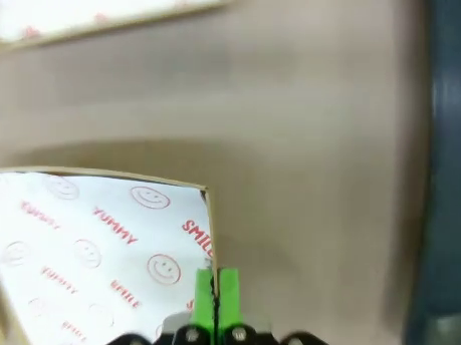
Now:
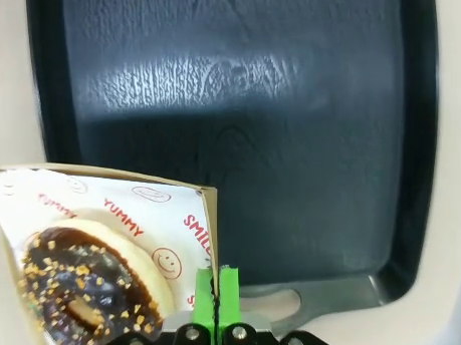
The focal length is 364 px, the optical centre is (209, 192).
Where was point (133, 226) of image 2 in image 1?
moved
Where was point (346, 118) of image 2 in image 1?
out of view
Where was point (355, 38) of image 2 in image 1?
out of view
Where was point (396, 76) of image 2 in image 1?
out of view
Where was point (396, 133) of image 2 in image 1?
out of view
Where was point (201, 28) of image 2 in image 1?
out of view
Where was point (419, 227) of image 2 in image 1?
out of view
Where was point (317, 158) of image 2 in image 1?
out of view
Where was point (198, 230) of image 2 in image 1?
moved
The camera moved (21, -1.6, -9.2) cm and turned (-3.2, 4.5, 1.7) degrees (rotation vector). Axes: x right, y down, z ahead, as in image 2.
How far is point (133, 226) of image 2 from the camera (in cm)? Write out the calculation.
Match in image 1: it moved, so can't triangulate
Depth ≈ 15.1 cm
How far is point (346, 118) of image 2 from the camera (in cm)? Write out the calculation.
Match in image 1: out of view, so can't triangulate
Depth ≈ 25.3 cm
